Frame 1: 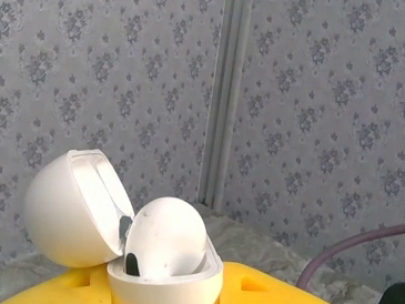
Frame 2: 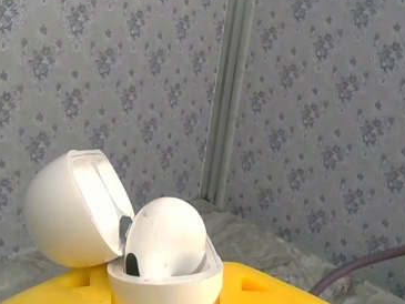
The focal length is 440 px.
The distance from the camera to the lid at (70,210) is 2.8 in.
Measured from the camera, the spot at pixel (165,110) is 33.0 in away.
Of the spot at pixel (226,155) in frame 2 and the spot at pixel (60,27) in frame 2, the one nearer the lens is the spot at pixel (60,27) in frame 2.
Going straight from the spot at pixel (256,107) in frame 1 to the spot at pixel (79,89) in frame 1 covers 15.3 in.
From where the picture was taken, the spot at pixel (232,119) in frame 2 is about 37.2 in away.
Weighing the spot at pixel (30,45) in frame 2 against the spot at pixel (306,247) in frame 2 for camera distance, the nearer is the spot at pixel (30,45) in frame 2.
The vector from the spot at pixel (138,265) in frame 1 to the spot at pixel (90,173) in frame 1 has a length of 0.7 in.
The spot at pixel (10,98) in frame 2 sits 23.0 in from the camera.
